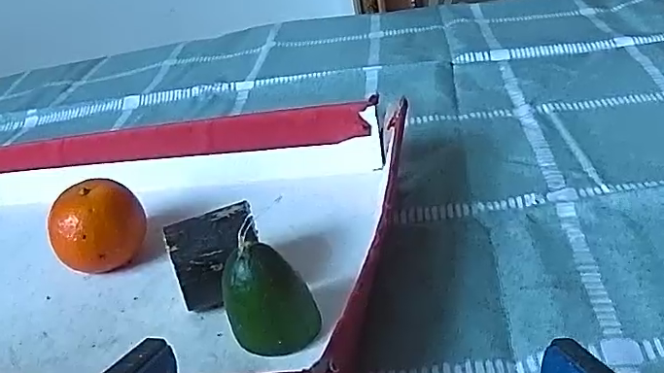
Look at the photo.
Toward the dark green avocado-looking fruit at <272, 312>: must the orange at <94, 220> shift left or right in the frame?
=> right
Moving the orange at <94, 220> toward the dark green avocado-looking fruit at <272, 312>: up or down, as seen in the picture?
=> down
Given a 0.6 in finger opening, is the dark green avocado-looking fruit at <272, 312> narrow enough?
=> no
